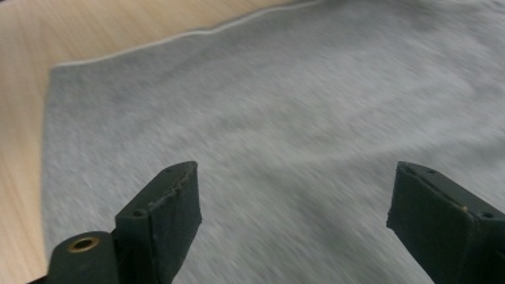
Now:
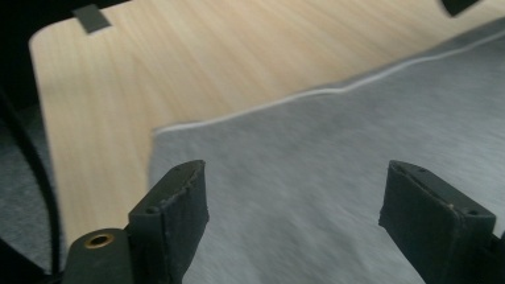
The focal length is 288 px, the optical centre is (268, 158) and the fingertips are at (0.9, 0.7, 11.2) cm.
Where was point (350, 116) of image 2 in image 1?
[214, 50]
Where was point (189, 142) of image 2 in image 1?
[80, 74]
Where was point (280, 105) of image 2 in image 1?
[159, 44]
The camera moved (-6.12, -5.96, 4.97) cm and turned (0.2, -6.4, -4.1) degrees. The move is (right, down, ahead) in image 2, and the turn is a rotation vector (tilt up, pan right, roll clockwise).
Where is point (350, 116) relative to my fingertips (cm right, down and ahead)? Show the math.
In image 1: (214, 50)
Lens distortion: small
Without the rotation = (214, 50) rotated by (-0.2, 6.4, 4.1) degrees = (254, 50)
Disparity in x = 254 - 350 = -96 px
Pixels from centre = 254 - 268 = -14 px
Depth = (focal length · move right - pixels from centre · move ahead) / disparity = (288 · (-6.12) - (-14) · 4.97) / (-96) = (-1762.56 - (-69.58)) / (-96) = -1692.98 / (-96) = 17.6 cm
Right of the camera = (x - centre x) · depth / focal length = (350 - 268) · 17.6 / 288 = 5.0 cm
Down from the camera = (y - centre y) · depth / focal length = (116 - 158) · 17.6 / 288 = -2.6 cm
Offset = (right, down, depth) - fingertips = (5.0, -2.6, 17.6) - (0.9, 0.7, 11.2) = (4.1, -3.3, 6.4) cm
Between the fingers? no
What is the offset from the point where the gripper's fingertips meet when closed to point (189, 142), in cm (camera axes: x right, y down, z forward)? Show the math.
In image 1: (80, 74)
Lens distortion: small
Without the rotation = (80, 74) rotated by (-0.2, 6.4, 4.1) degrees = (129, 69)
Disparity in y = 69 - 142 = -73 px
Pixels from centre = 69 - 158 = -89 px
Depth = (focal length · move down - pixels from centre · move ahead) / disparity = (288 · (-5.96) - (-89) · 4.97) / (-73) = (-1716.48 - (-442.33)) / (-73) = -1274.15 / (-73) = 17.5 cm
Right of the camera = (x - centre x) · depth / focal length = (189 - 268) · 17.5 / 288 = -4.8 cm
Down from the camera = (y - centre y) · depth / focal length = (142 - 158) · 17.5 / 288 = -1.0 cm
Offset = (right, down, depth) - fingertips = (-4.8, -1.0, 17.5) - (0.9, 0.7, 11.2) = (-5.7, -1.7, 6.3) cm
Between the fingers? no
